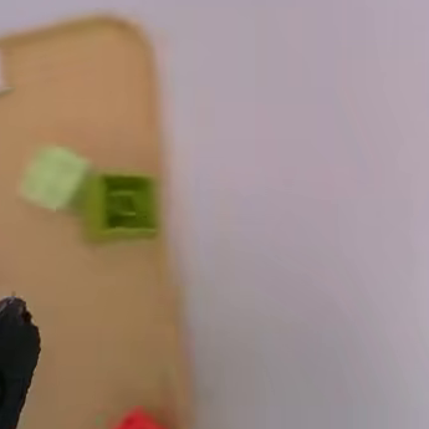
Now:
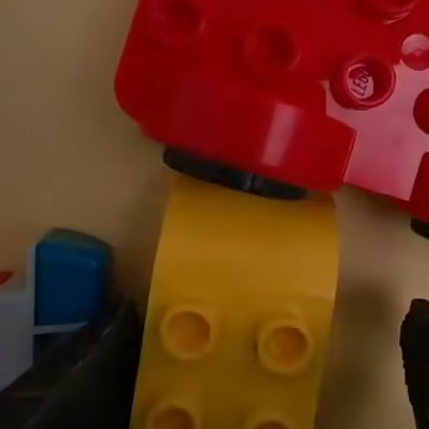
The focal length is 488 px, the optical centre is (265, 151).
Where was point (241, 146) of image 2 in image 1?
out of view
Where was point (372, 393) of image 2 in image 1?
out of view
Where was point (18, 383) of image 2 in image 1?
on the gripper
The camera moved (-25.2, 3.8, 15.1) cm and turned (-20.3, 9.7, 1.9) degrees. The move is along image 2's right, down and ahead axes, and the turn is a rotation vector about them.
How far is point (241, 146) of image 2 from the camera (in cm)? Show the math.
In image 1: out of view, so can't triangulate
Depth ≈ 7.4 cm
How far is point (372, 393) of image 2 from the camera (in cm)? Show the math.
In image 1: out of view, so can't triangulate
Depth ≈ 10.6 cm
